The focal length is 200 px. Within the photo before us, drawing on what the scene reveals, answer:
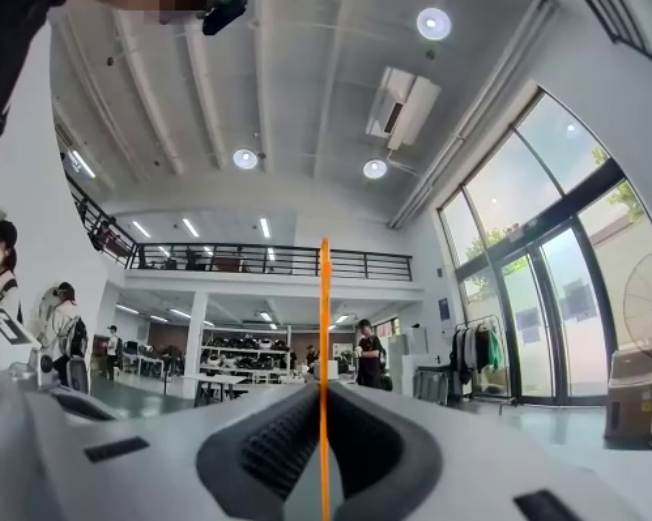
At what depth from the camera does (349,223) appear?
5981mm

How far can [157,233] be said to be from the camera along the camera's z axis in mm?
7297

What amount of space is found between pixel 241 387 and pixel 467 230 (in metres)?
6.50

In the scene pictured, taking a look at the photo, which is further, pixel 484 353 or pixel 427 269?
pixel 427 269

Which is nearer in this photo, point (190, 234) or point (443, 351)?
point (443, 351)

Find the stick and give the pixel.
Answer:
(323, 398)

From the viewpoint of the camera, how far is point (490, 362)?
235.6cm

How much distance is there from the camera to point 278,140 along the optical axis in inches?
205.56

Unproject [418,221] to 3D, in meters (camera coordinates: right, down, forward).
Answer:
(2.688, -1.179, 5.472)

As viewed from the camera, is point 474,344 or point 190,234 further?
point 190,234

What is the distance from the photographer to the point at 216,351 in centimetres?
402.6

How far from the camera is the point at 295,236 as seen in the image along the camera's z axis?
5.50m

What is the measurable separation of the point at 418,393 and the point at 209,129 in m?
8.49

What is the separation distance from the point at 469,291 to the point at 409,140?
3632 mm

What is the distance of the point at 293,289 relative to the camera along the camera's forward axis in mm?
4511

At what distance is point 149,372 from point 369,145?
1134.7cm

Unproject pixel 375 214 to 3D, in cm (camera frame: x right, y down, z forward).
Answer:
(156.6, -146.3, 616.0)

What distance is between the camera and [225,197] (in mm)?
5615
